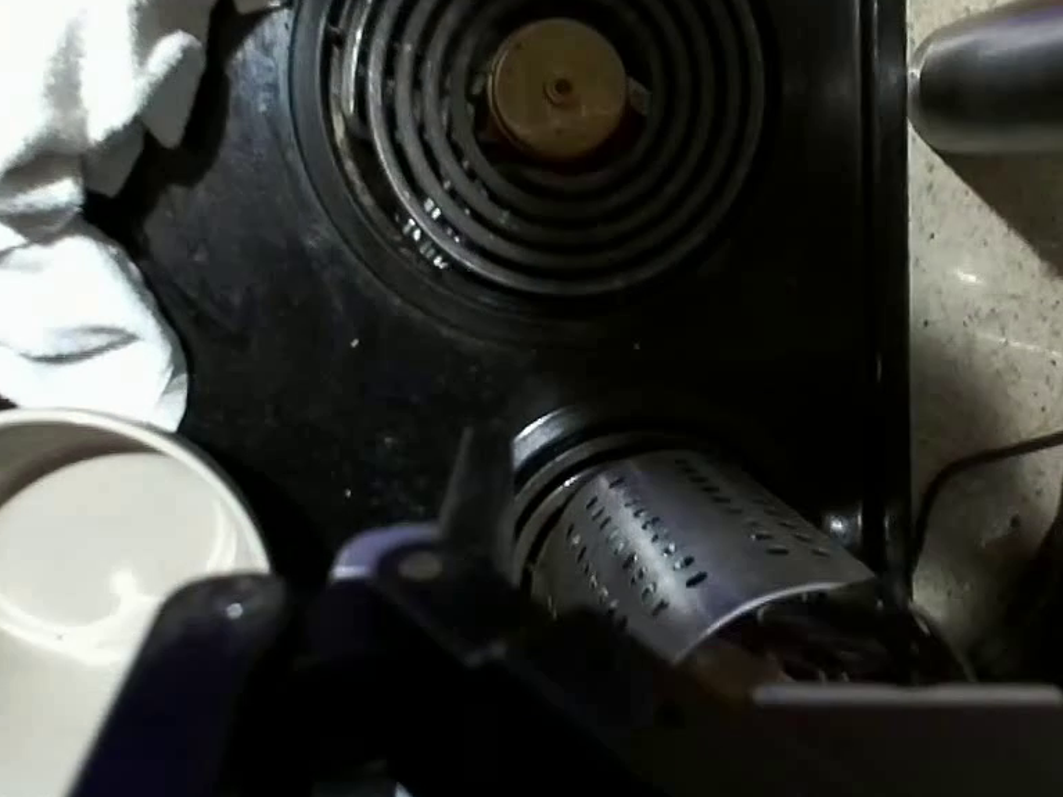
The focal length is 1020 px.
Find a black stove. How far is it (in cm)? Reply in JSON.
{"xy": [521, 201], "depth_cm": 46.0}
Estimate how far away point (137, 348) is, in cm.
42.3
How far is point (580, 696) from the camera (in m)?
0.087
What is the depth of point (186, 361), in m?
0.447
